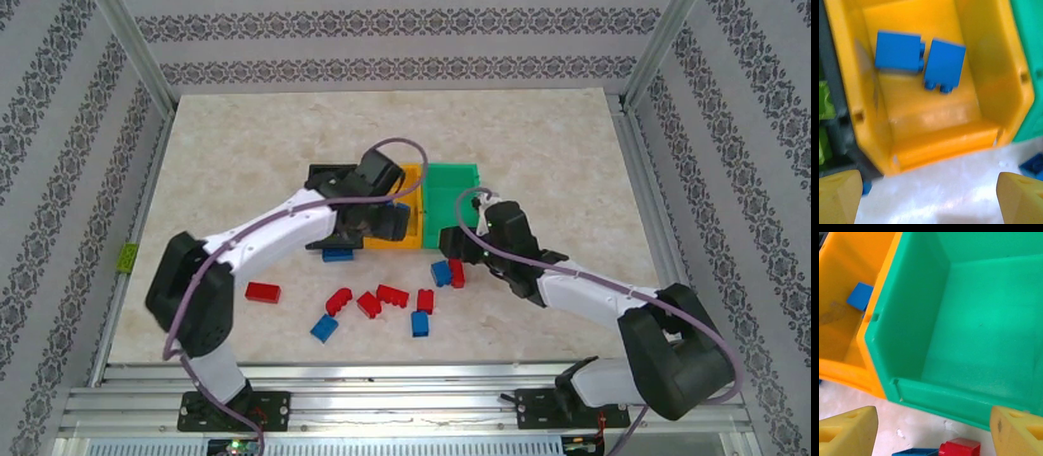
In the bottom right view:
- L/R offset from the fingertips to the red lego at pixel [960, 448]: 0.02 m right.
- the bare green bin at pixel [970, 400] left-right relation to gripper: Right.
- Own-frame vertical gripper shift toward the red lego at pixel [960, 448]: Down.
